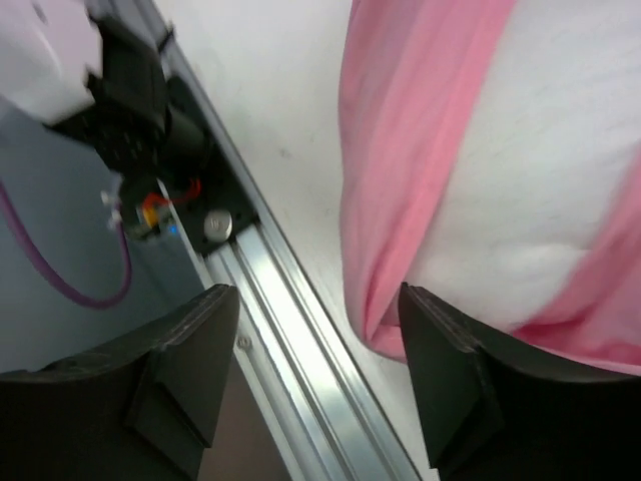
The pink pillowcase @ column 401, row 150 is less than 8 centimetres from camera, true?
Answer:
no
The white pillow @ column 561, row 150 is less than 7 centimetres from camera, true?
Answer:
no
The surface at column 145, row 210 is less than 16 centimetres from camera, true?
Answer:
no
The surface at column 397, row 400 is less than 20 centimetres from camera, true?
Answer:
no
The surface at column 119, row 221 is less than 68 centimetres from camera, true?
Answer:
yes
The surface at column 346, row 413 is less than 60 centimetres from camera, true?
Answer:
yes
